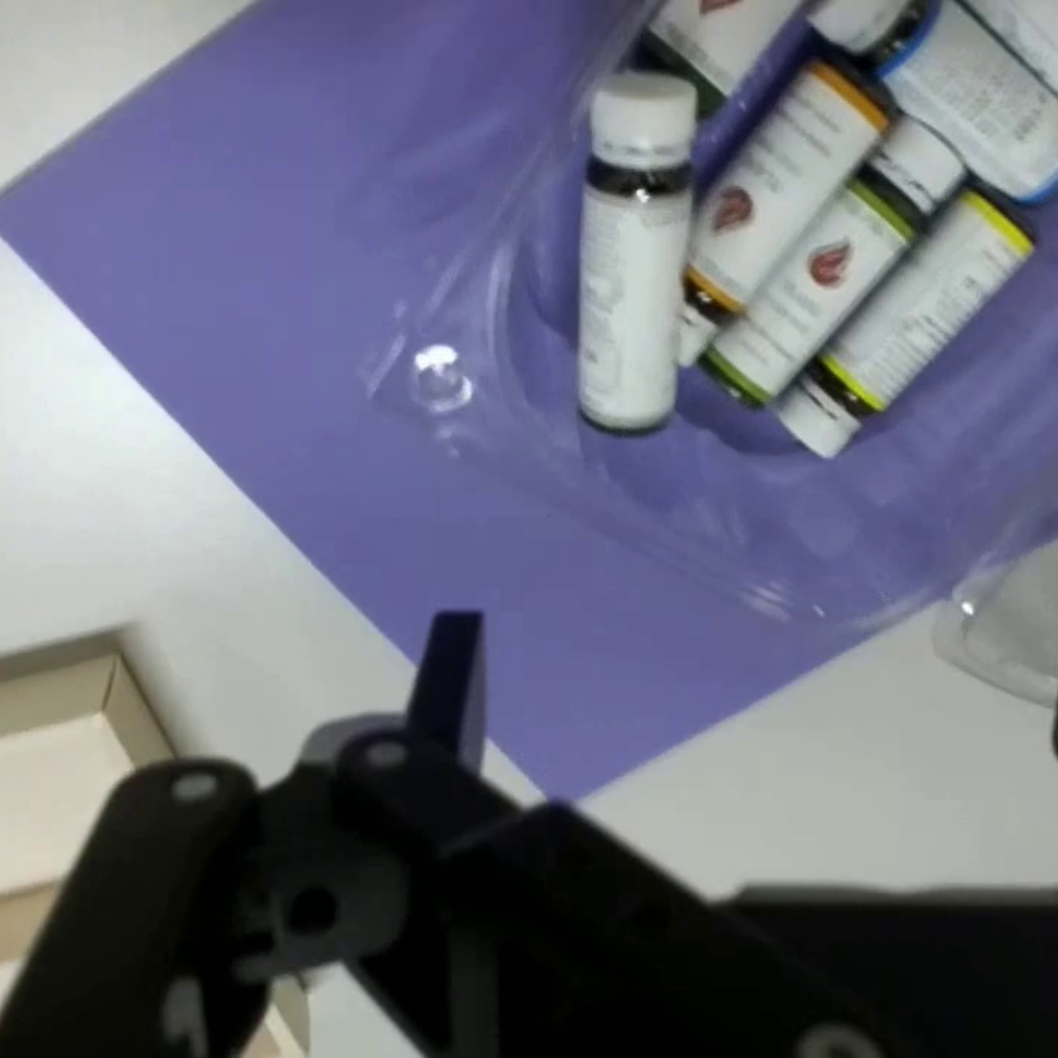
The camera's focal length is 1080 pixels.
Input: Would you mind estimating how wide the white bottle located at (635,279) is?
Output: 2.3cm
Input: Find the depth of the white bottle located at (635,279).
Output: 24.0cm
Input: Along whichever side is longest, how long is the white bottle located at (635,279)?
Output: 8.1cm
